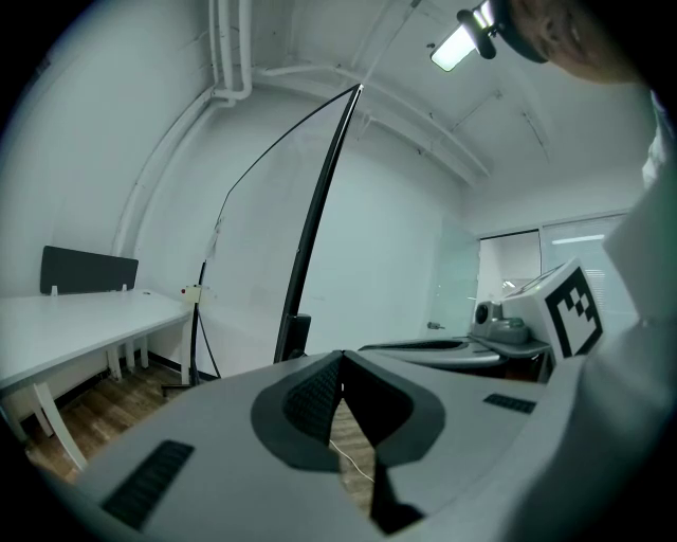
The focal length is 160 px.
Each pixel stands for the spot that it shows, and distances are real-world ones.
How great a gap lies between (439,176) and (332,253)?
6.997ft

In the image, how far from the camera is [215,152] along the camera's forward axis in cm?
117.1

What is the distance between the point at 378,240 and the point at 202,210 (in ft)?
5.758

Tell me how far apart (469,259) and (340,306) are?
182.1 centimetres

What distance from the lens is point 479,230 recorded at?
185.4 centimetres

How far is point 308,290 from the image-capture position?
1437 mm

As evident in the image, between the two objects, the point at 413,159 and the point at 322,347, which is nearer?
the point at 322,347

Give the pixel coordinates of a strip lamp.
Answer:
[457,43]

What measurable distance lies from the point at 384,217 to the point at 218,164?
72.23 inches

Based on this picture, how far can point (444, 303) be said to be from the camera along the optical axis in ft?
5.547

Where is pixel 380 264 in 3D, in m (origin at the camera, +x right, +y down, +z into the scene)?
(0.427, -0.060, 1.639)

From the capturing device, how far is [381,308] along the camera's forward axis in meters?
1.622

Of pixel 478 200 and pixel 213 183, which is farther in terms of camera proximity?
pixel 478 200

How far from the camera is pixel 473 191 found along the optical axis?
1.972 m

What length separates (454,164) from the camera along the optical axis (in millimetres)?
1777

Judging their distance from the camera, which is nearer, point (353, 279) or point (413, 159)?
point (353, 279)

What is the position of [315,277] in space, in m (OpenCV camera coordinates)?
(-0.219, 0.074, 1.458)

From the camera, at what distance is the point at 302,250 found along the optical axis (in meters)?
0.224
